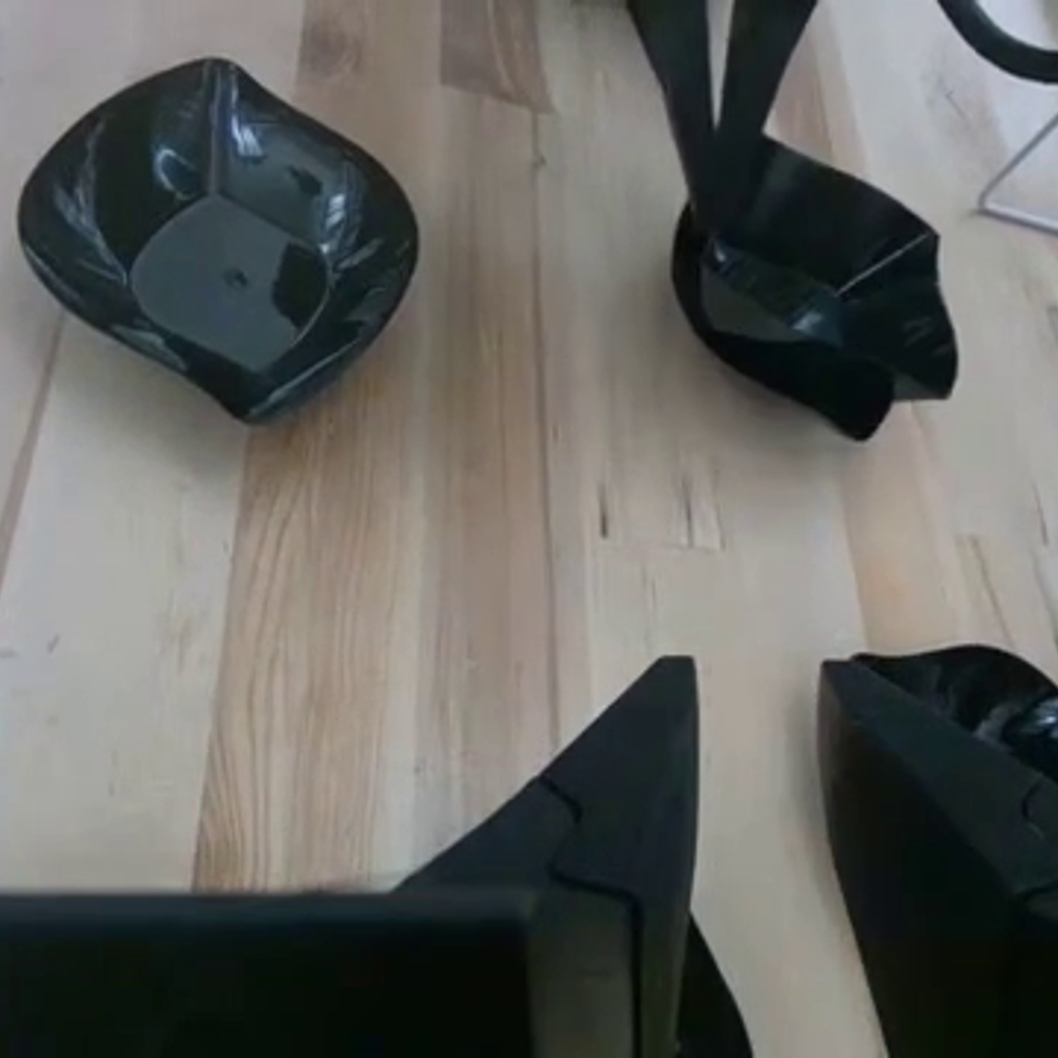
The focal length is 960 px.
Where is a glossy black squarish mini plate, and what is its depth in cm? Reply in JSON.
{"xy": [218, 230], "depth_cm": 24.4}
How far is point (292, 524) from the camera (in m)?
0.233
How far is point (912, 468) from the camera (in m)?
0.330
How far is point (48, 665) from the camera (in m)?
0.199
